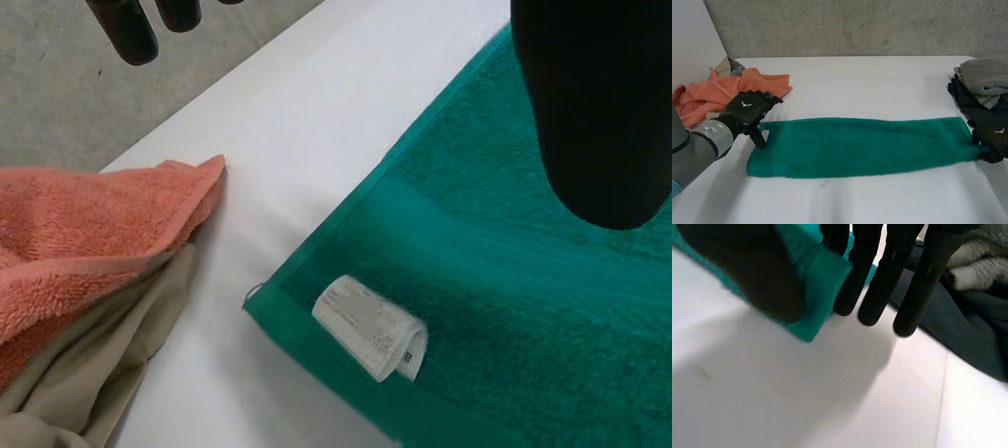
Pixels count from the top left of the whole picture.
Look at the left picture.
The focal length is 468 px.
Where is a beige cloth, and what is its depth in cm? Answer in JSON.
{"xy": [81, 389], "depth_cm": 21.8}
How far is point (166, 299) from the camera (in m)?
0.267
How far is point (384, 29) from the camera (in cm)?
48.6
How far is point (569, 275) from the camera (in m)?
0.181
